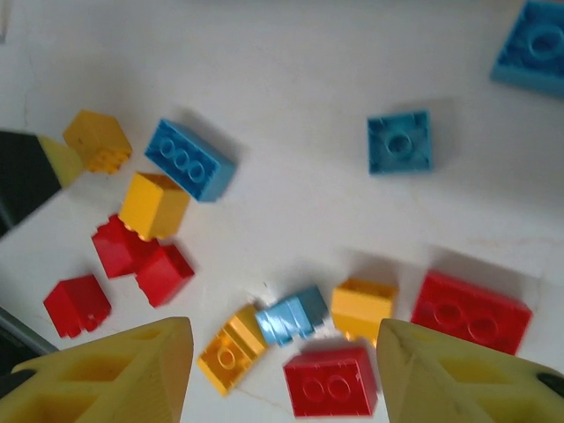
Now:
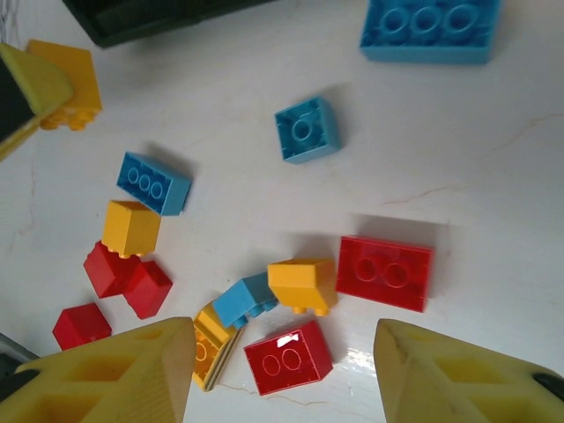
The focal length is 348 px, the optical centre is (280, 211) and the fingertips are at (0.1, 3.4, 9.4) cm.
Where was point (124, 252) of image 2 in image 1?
[147, 235]
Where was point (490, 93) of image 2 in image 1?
out of view
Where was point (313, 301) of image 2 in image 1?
[372, 332]
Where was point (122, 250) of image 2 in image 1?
[145, 232]
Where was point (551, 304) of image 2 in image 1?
out of view
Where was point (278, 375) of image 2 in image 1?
[320, 402]
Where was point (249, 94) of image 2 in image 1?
[327, 82]
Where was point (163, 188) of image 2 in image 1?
[205, 170]
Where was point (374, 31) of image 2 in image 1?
[512, 46]
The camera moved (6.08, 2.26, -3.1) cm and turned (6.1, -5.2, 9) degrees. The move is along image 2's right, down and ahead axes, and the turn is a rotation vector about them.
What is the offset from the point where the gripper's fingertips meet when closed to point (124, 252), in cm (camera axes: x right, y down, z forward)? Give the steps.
Same point in image 1: (147, 235)
Lens distortion: small
Corrected for the turn = (147, 235) rotated by (-6.1, 5.2, -9) degrees = (188, 289)
Disparity in x = 188 - 124 = 64 px
Pixels from centre = 188 - 280 = -92 px
Depth = (focal length * move right - pixels from centre * move ahead) / disparity = (348 * 6.08 - (-92) * (-3.1)) / 64 = (2115.84 - 285.2) / 64 = 1830.64 / 64 = 28.6 cm
Right of the camera = (x - centre x) * depth / focal length = (124 - 280) * 28.6 / 348 = -12.8 cm
Down from the camera = (y - centre y) * depth / focal length = (252 - 211) * 28.6 / 348 = 3.4 cm
From the fingertips = (right, down, depth) - fingertips = (-12.8, 3.4, 28.6) - (0.1, 3.4, 9.4) = (-12.9, 0.0, 19.2) cm
Would closing now pinch that exact spot? no
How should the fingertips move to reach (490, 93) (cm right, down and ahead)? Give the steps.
Same point in image 1: out of view, so can't triangulate
Depth: about 17.8 cm
Right of the camera: about 10.9 cm
Down from the camera: about -6.1 cm
From the fingertips = (right, down, depth) - fingertips = (10.9, -6.1, 17.8) - (0.1, 3.4, 9.4) = (10.8, -9.5, 8.4) cm
Would closing now pinch that exact spot? no
